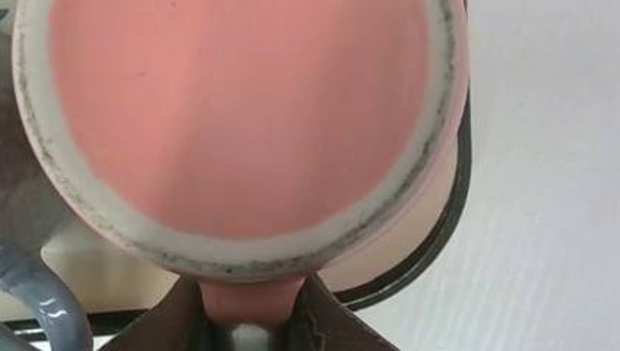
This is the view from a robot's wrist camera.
Has pixel (x=272, y=331) got more than 17 cm of space between it and the camera?
a: Yes
b: No
Answer: b
Is the camera more than 4.1 cm away from pixel (x=182, y=75)?
a: No
b: Yes
Answer: b
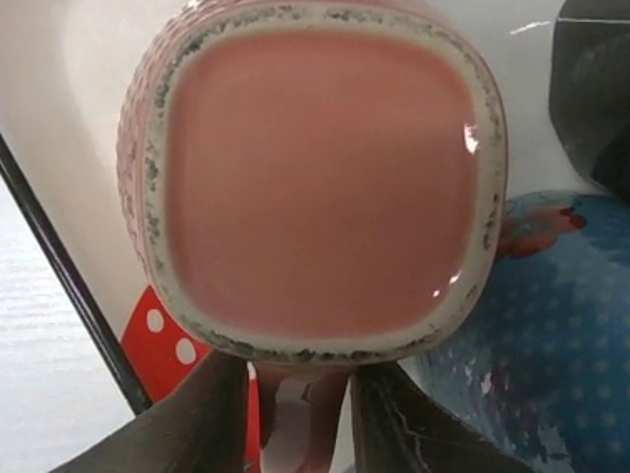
Has pixel (x=338, y=176) got more than 20 cm of space between it and the camera?
a: No
b: Yes
Answer: a
Is the camera more than 20 cm away from pixel (x=323, y=234)?
a: No
b: Yes
Answer: a
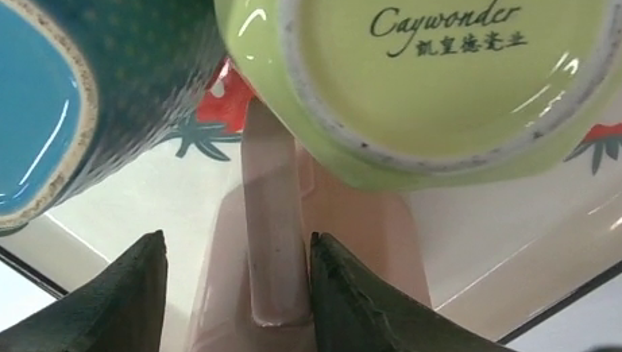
Has pixel (x=54, y=91) got more than 20 cm of space between it and the camera?
a: Yes
b: No
Answer: b
Is the camera more than 10 cm away from pixel (x=452, y=304)?
a: Yes
b: No
Answer: a
